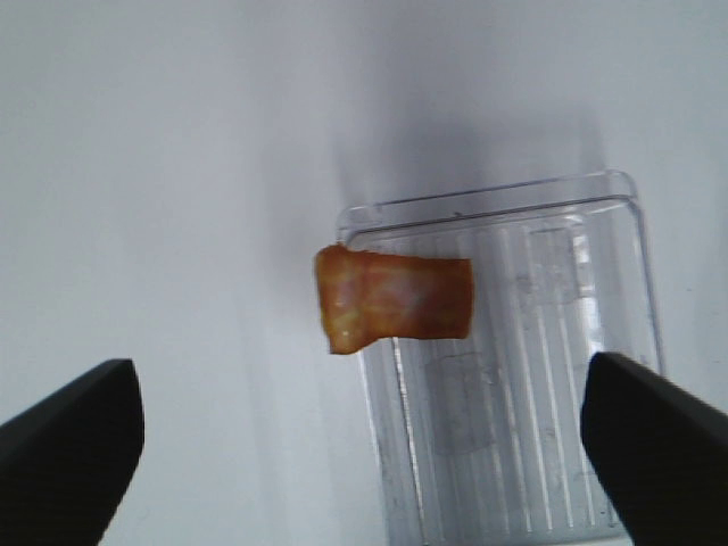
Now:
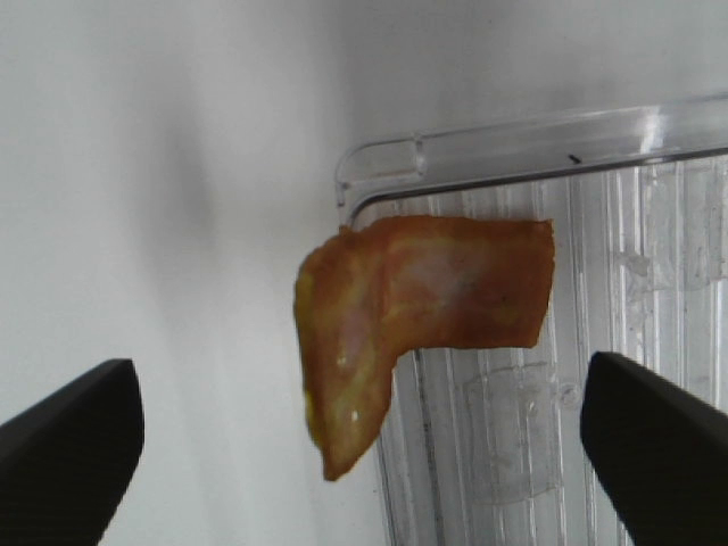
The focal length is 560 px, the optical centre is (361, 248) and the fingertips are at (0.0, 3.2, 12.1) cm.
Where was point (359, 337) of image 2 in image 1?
[348, 297]
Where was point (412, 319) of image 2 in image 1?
[387, 316]
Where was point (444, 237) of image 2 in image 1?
[405, 268]
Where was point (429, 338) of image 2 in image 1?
[399, 330]
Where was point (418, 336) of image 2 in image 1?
[391, 327]
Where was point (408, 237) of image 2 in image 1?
[383, 266]
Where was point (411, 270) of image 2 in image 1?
[385, 286]
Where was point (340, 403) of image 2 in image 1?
[338, 321]
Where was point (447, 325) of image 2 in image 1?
[410, 323]
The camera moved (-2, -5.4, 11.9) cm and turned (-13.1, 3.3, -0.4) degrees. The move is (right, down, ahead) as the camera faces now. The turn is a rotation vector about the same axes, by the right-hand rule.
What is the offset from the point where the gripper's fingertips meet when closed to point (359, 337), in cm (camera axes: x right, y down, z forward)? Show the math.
Match in image 1: (348, 297)
Lens distortion: small
Without the rotation = (348, 297) rotated by (13.1, -3.3, 0.4) degrees = (315, 168)
Disparity in y = 168 - 337 = -169 px
Pixels from centre = 168 - 248 = -80 px
Depth = (focal length · move down - pixels from centre · move ahead) / disparity = (560 · (-5.4) - (-80) · 11.9) / (-169) = (-3024 - (-952)) / (-169) = -2072 / (-169) = 12.3 cm
Right of the camera = (x - centre x) · depth / focal length = (359 - 361) · 12.3 / 560 = 0.0 cm
Down from the camera = (y - centre y) · depth / focal length = (337 - 248) · 12.3 / 560 = 2.0 cm
Offset = (right, down, depth) - fingertips = (0.0, 2.0, 12.3) - (0.0, 3.2, 12.1) = (0.0, -1.2, 0.2) cm
Between the fingers? maybe
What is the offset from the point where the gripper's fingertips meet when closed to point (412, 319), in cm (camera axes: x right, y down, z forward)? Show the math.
Match in image 1: (387, 316)
Lens distortion: small
Without the rotation = (387, 316) rotated by (13.1, -3.3, 0.4) degrees = (355, 187)
Disparity in y = 187 - 319 = -132 px
Pixels from centre = 187 - 248 = -61 px
Depth = (focal length · move down - pixels from centre · move ahead) / disparity = (560 · (-5.4) - (-61) · 11.9) / (-132) = (-3024 - (-725.9)) / (-132) = -2298.1 / (-132) = 17.4 cm
Right of the camera = (x - centre x) · depth / focal length = (412 - 361) · 17.4 / 560 = 1.6 cm
Down from the camera = (y - centre y) · depth / focal length = (319 - 248) · 17.4 / 560 = 2.2 cm
Offset = (right, down, depth) - fingertips = (1.6, 2.2, 17.4) - (0.0, 3.2, 12.1) = (1.6, -1.0, 5.3) cm
Between the fingers? no
